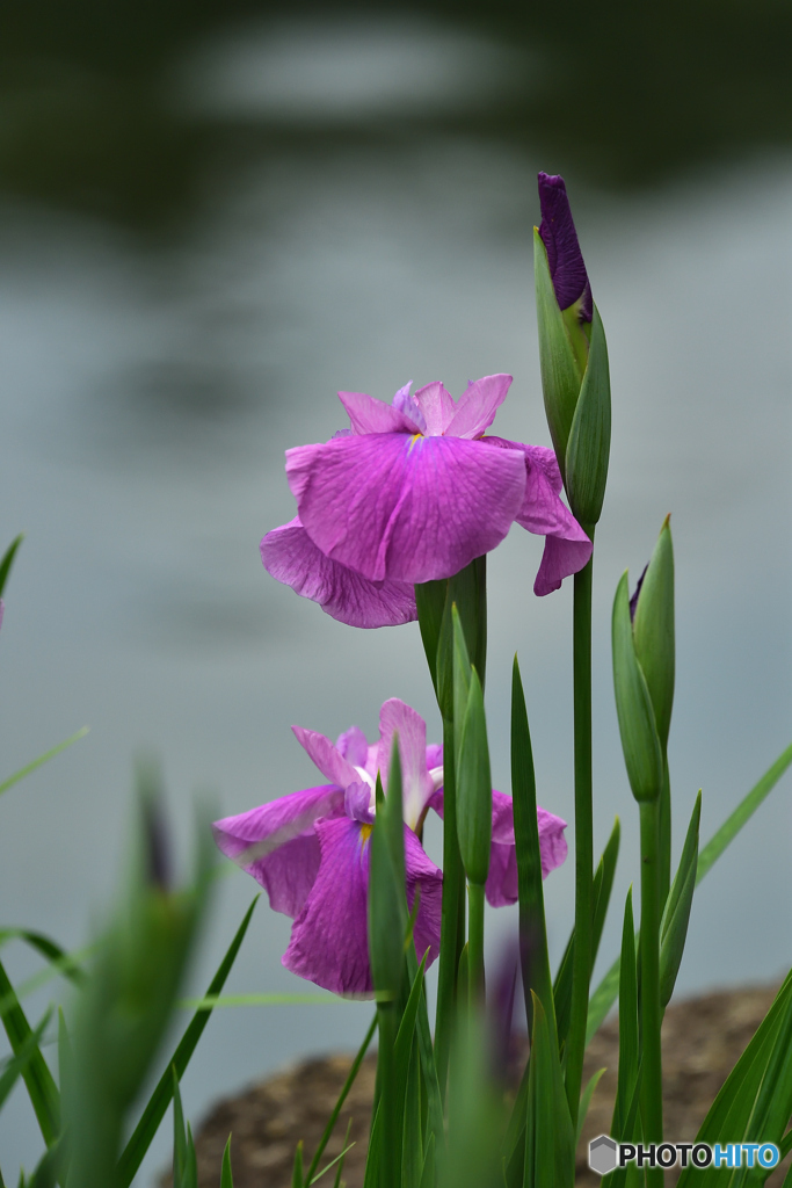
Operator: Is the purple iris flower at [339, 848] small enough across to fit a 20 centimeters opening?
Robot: Yes
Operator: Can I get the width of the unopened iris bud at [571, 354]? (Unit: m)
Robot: Approximately 0.018 meters
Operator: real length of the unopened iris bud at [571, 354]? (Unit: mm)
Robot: Approximately 98 millimeters
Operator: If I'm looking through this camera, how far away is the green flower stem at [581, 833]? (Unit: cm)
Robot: Approximately 38.1 centimeters
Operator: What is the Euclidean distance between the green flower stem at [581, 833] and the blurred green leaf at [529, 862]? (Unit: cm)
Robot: Approximately 1.7 centimeters
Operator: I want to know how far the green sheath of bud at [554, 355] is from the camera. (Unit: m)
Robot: Approximately 0.387 meters
